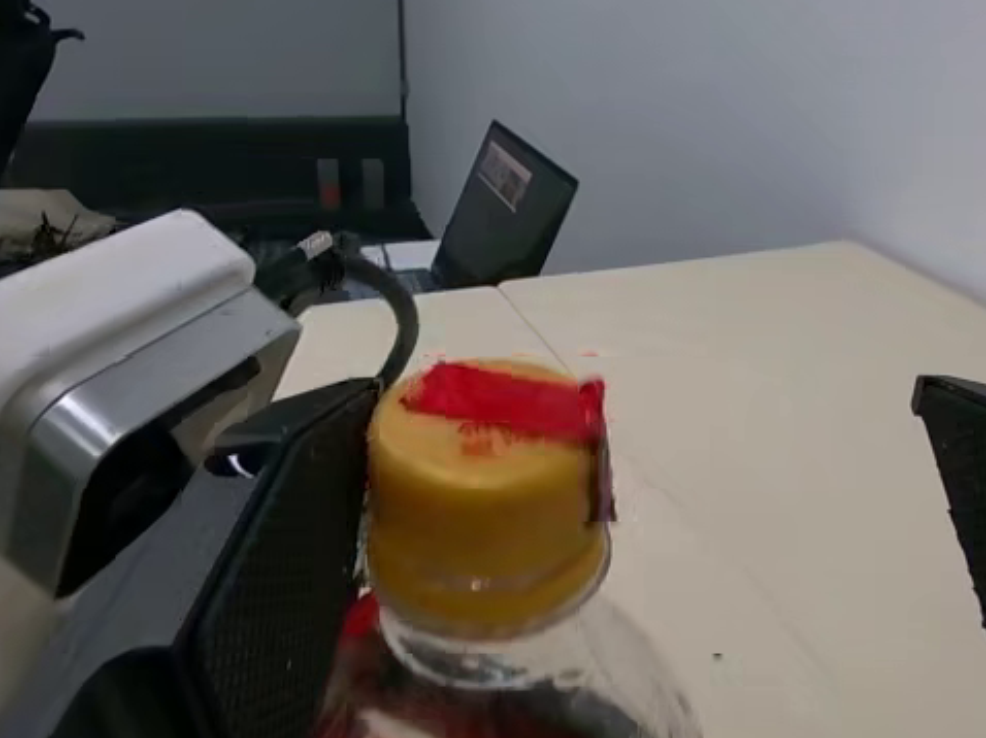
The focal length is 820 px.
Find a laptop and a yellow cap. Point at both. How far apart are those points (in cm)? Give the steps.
Laptop: at (516, 198), depth ≈ 92.3 cm
Yellow cap: at (487, 545), depth ≈ 8.6 cm
Offset across the image ≈ 17.2 cm
Depth offset = 92.3 − 8.6 = 83.7 cm
Total distance = √(offset across the image² + depth offset²) = √(17.2² + 83.7²) = 85.4 cm
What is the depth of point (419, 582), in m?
0.088
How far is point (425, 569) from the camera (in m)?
0.087
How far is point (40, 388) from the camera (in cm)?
9.9
